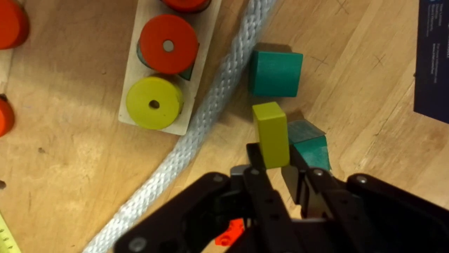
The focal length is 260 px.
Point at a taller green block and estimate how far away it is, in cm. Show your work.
Location: (275, 66)
Edges: (249, 72), (299, 75)
Span in pixels = √((299 - 249)² + (75 - 72)²) = 50 px
Actual span ≈ 3.7 cm
Distance = focal length · actual span / span in pixels = 260 · 3.7 / 50 = 19.2 cm
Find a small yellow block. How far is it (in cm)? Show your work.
Location: (270, 118)
Edges: (267, 103), (278, 167)
Span in pixels = √((278 - 267)² + (167 - 103)²) = 65 px
Actual span ≈ 4.0 cm
Distance = focal length · actual span / span in pixels = 260 · 4.0 / 65 = 16.0 cm
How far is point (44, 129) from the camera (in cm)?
20.5
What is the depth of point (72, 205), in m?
0.231
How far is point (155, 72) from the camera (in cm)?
18.8
